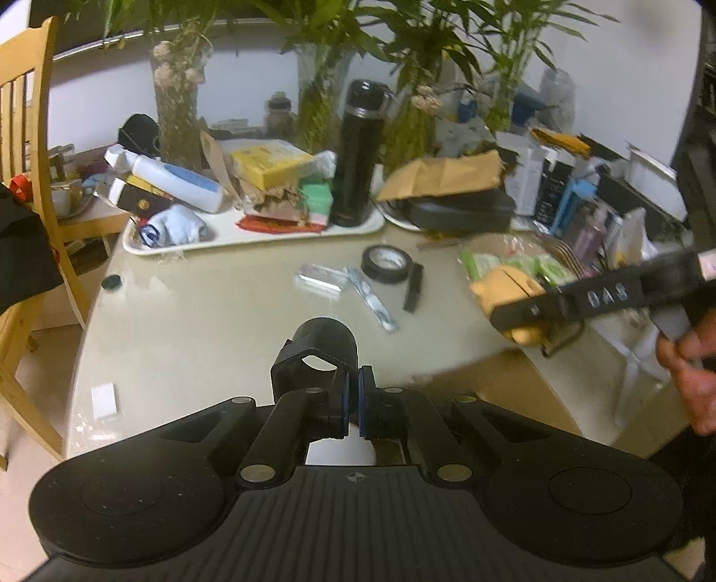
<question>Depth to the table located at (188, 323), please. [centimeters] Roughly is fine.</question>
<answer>approx. 34 cm</answer>
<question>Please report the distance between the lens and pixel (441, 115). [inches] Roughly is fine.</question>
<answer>approx. 42 in</answer>
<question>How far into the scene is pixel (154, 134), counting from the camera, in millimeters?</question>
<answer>approx. 650 mm</answer>
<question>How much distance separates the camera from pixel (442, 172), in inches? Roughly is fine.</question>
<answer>approx. 20 in</answer>
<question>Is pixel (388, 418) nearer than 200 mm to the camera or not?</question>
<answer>yes</answer>
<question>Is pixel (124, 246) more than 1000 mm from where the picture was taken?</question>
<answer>no</answer>
